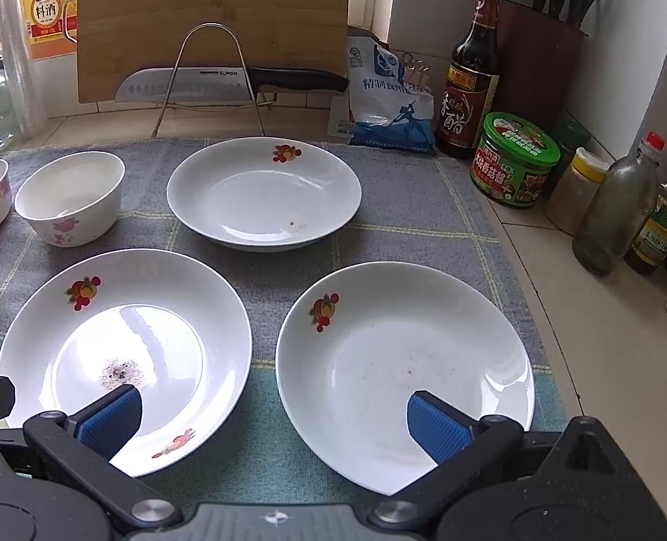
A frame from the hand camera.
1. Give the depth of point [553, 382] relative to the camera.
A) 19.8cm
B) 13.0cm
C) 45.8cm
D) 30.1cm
D
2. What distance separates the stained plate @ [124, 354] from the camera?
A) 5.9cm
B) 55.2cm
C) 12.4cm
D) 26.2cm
D
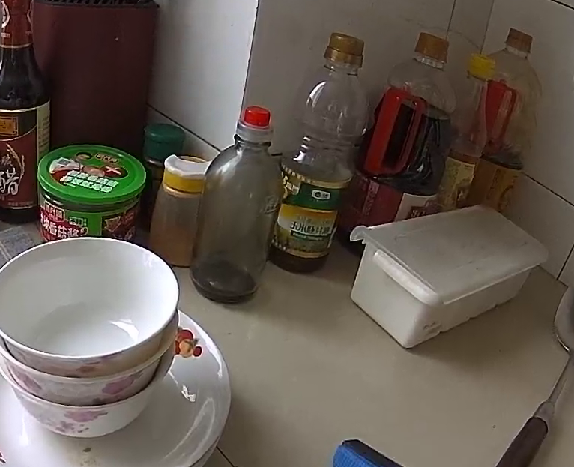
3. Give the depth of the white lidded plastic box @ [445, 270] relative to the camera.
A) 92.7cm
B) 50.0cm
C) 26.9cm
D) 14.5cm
B
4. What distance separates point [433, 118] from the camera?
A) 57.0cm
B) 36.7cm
A
